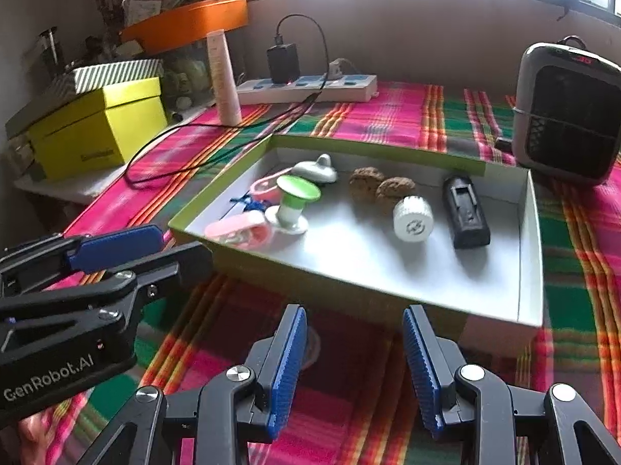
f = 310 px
**Question:** If you cut the picture in two and binned the half with the white cap at (412, 219), which half, right or left, did you bin?
**Answer:** Right.

**Question:** If the green-topped white spool drifted to the left in the image, would it gain clearance from the shallow green-rimmed box lid?
**Answer:** Yes.

**Question:** If you spun the picture half a turn, which of the grey heater or the shallow green-rimmed box lid would sit higher in the frame?
**Answer:** The shallow green-rimmed box lid.

**Question:** Which side border of the image, left or right, has more space between it and the shallow green-rimmed box lid?
**Answer:** Left.

**Question:** Suppose the green-topped white spool and the grey heater switched positions. On which side of the grey heater would the green-topped white spool then be, left or right?
**Answer:** Right.

**Question:** From the camera's view, does putting your hand on the right side of the white cap at (412, 219) and pushing move the white cap at (412, 219) toward the grey heater?
**Answer:** No.

